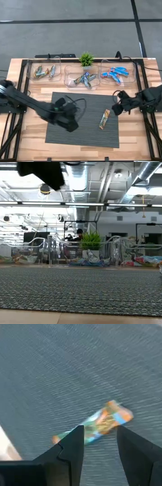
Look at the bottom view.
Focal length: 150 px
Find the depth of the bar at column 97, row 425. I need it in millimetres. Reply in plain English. Looking through the camera, the bar at column 97, row 425 is about 222 mm away.
